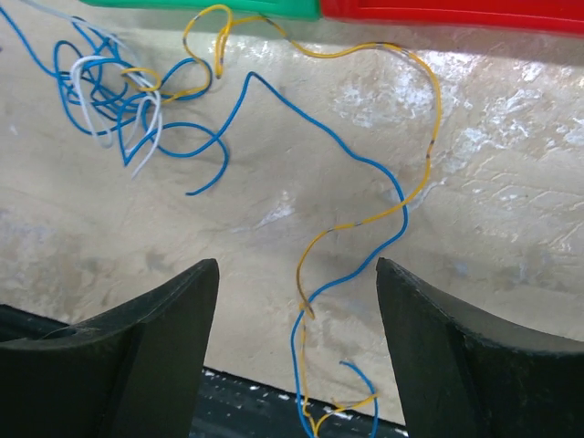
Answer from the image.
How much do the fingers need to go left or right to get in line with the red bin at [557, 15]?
Right: 9.0cm.
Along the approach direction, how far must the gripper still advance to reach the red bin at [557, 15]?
5.2cm.
